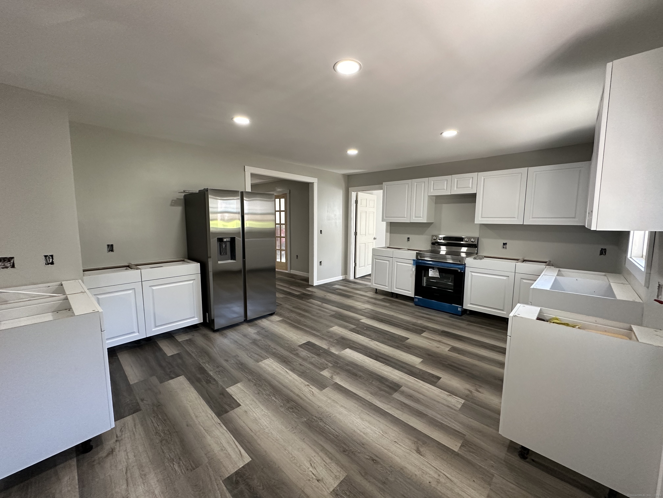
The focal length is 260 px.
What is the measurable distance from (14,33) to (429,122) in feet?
9.85

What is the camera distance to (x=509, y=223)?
12.3 feet

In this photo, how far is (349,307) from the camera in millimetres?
4301

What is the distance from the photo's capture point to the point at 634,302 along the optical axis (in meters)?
1.90

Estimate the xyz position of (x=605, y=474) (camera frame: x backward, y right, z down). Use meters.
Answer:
(-1.33, 1.38, 1.14)

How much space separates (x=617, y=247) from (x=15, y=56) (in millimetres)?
5805

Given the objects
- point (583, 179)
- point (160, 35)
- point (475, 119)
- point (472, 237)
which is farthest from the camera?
point (472, 237)

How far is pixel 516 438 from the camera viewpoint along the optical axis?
5.23 feet

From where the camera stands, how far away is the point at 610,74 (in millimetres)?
1270

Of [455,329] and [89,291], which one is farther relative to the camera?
[455,329]

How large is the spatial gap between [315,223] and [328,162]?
4.25ft

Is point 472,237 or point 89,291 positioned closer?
point 89,291

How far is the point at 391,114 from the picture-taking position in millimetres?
2502

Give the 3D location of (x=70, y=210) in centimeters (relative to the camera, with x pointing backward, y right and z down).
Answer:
(-227, -226, -33)

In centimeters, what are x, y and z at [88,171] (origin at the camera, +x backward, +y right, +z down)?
(-285, -264, -84)

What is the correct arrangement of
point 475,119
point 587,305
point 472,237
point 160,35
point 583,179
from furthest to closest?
point 472,237 > point 583,179 > point 475,119 > point 587,305 > point 160,35

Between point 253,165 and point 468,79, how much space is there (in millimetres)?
3275

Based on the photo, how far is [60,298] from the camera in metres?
1.88

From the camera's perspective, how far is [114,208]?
305cm

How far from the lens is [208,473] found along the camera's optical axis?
150 centimetres

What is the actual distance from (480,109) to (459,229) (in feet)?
8.17

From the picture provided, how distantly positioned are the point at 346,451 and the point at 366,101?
2584mm

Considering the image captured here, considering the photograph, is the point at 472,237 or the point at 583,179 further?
the point at 472,237
